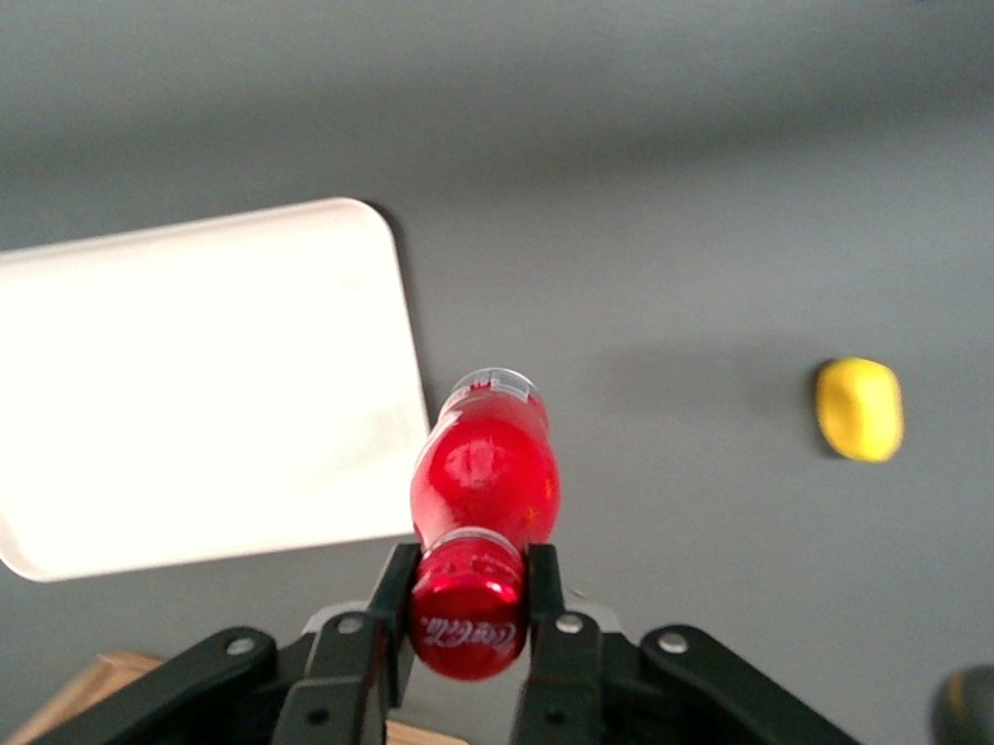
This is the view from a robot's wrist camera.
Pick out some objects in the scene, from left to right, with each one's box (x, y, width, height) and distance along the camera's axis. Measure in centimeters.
1. white tray: [0, 199, 427, 381], 46.6 cm
2. yellow object: [815, 357, 89, 106], 42.5 cm

